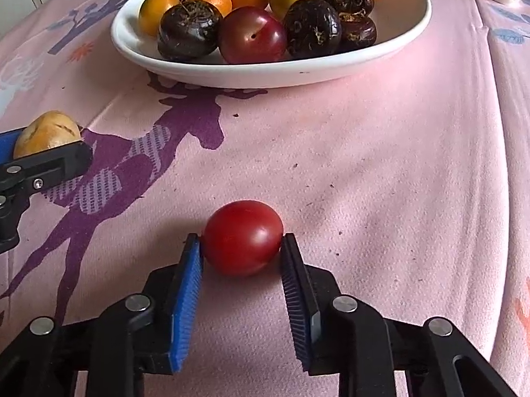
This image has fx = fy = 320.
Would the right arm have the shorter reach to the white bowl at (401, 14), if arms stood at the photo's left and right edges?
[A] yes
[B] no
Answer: [A] yes
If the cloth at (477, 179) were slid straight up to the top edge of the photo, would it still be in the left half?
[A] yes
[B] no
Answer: [B] no
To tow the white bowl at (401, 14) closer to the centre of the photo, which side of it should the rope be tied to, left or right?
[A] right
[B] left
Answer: [B] left
